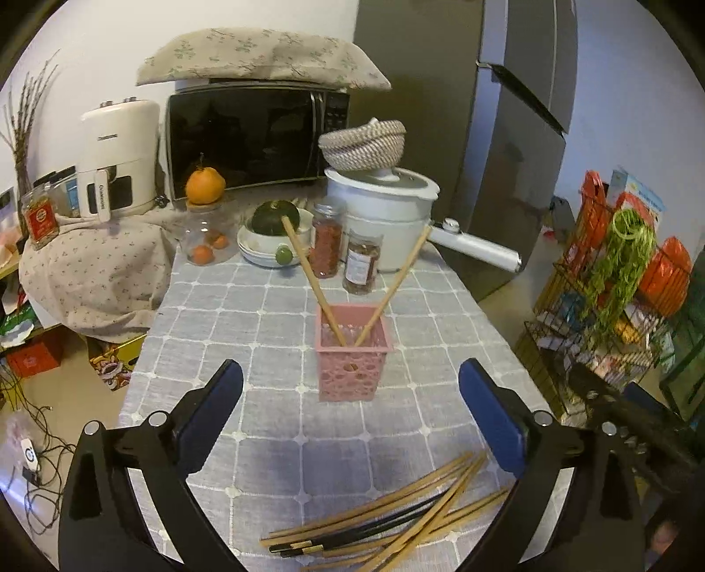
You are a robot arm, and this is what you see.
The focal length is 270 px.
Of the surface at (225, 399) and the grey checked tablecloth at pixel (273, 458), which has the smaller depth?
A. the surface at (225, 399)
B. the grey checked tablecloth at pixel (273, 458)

A. the surface at (225, 399)

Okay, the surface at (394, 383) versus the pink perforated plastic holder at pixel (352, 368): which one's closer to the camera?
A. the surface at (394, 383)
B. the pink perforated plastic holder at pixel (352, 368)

B. the pink perforated plastic holder at pixel (352, 368)

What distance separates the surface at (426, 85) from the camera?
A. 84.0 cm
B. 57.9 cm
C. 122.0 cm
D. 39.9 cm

B. 57.9 cm

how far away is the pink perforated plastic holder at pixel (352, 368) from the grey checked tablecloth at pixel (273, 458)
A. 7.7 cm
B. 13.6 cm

B. 13.6 cm

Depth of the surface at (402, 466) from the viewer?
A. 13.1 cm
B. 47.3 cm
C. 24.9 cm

C. 24.9 cm

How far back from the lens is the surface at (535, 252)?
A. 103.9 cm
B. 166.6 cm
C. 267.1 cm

B. 166.6 cm

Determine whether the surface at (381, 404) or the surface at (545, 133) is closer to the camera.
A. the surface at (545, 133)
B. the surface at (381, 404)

B. the surface at (381, 404)

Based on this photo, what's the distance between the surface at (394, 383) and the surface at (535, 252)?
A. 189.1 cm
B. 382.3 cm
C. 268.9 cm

A. 189.1 cm

